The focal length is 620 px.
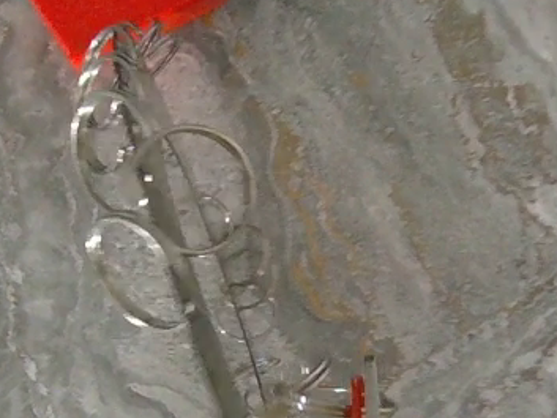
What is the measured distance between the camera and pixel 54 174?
22.7 centimetres

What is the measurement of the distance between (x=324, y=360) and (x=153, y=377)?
66mm

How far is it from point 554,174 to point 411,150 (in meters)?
0.07

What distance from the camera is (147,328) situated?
235 millimetres

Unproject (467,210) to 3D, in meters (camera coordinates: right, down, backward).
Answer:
(0.083, 0.001, -0.263)

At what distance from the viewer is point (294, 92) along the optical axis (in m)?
0.24

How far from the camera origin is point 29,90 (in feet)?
0.74

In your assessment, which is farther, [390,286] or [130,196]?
[390,286]

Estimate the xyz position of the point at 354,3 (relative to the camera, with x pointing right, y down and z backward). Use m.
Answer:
(0.031, -0.083, -0.249)

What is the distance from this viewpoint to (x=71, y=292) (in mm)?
229

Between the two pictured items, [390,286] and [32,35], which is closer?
[32,35]

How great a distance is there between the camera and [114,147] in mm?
231

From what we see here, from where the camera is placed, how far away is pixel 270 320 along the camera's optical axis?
0.24 m

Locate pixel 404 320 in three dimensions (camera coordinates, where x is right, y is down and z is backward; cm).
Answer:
(5.4, 4.8, -25.8)

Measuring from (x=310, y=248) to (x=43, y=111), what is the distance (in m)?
0.11

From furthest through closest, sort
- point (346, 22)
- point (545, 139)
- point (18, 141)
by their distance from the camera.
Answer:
point (545, 139)
point (346, 22)
point (18, 141)

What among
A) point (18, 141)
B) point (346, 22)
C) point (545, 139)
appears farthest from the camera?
point (545, 139)

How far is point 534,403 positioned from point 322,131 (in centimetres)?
16.1

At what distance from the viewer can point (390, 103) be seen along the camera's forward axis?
0.833ft

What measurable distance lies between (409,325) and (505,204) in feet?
0.23

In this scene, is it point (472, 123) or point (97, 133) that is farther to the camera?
point (472, 123)

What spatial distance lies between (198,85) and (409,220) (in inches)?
3.96

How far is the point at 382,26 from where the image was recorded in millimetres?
252
